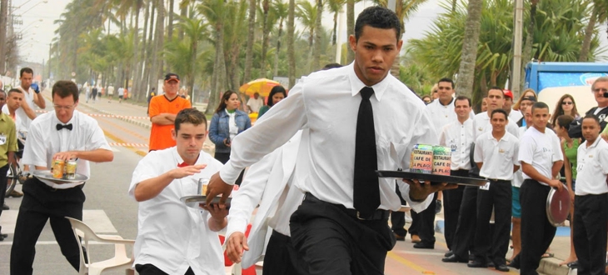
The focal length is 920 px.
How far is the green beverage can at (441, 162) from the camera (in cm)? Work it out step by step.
Opposite edges: (442, 146), (441, 175)
Real size ≈ 13.3 cm
Apparent size = sqrt((442 - 441)^2 + (175 - 146)^2) = 29 px
Depth = focal length * real size / apparent size = 920 * 13.3 / 29 = 421.9 cm
